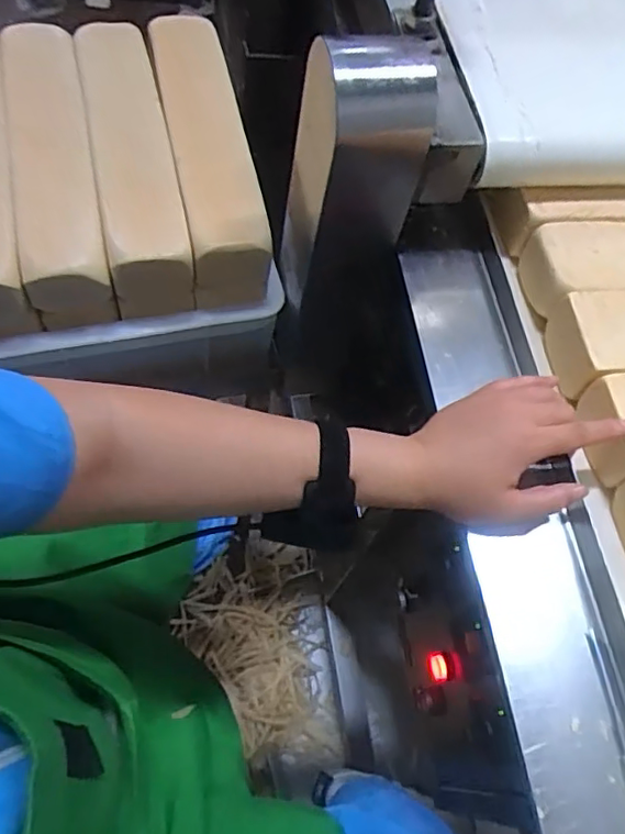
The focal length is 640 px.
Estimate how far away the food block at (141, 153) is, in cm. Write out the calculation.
Endpoints: (104, 23), (162, 315)
Actual size ≈ 28.0 cm
Size in pixels = √((162 − 104)² + (315 − 23)²) = 298 px
Distance = focal length × actual size / size in pixels = 640 × 28.0 / 298 = 60.1 cm
